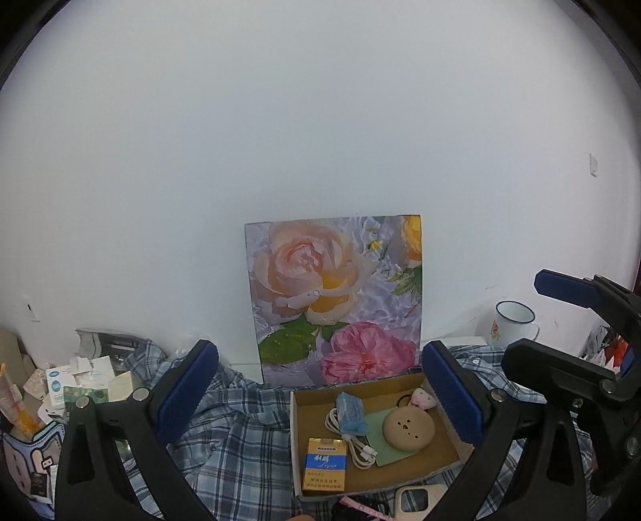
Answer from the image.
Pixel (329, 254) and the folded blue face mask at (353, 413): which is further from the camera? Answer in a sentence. Of the two, pixel (329, 254) and the folded blue face mask at (353, 413), the farther is pixel (329, 254).
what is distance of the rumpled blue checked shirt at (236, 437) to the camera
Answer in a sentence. Relative to the camera, the rumpled blue checked shirt at (236, 437) sits at a depth of 0.291 m.
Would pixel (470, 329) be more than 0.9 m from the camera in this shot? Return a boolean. false
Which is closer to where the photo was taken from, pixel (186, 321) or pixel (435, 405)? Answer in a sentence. In the comparison between pixel (186, 321) and pixel (435, 405), the closer to the camera is pixel (435, 405).
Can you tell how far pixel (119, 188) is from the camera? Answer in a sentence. The estimated depth of pixel (119, 188) from the camera is 0.339 m.
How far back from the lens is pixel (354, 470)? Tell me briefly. Pixel (354, 470) appears at a camera distance of 0.254 m.
